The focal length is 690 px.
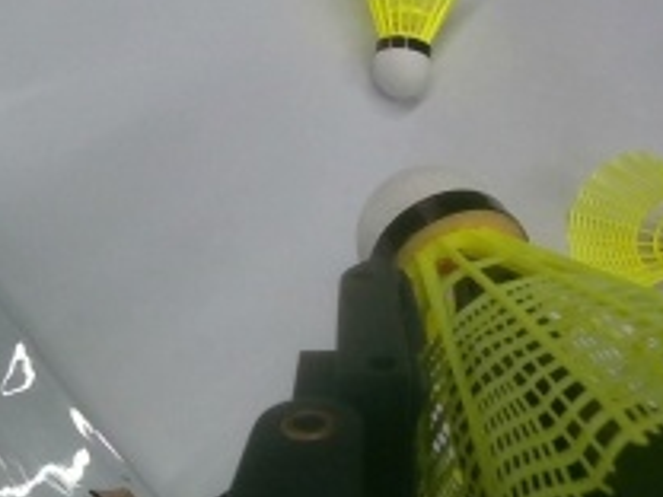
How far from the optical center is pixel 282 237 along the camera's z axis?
291 mm

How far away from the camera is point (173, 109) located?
0.991ft

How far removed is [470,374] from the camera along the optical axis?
0.277ft

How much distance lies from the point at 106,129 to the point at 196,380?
0.11 meters

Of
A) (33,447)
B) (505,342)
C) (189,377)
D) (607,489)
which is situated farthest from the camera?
(189,377)

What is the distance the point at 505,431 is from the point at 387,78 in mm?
261

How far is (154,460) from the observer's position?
0.800ft

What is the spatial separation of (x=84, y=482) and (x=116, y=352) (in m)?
0.05

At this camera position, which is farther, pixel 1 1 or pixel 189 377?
pixel 1 1

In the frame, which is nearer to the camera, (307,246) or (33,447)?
(33,447)

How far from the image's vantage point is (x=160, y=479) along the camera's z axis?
24.2cm

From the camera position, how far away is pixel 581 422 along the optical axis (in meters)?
0.07

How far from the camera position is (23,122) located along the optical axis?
28.2cm

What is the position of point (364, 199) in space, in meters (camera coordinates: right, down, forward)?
(0.015, -0.022, 0.308)

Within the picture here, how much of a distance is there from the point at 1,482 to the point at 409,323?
0.19 m

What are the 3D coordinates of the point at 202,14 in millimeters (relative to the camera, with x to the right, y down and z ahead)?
(-59, -108, 325)

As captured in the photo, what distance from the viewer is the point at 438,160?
0.33 m

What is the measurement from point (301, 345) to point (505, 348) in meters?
0.20

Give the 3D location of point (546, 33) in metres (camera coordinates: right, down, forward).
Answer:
(0.118, -0.118, 0.378)

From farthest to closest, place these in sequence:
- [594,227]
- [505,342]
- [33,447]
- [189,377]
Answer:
[594,227]
[189,377]
[33,447]
[505,342]

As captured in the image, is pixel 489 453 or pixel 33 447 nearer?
pixel 489 453

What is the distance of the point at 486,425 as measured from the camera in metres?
0.08

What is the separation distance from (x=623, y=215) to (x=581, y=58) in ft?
0.34
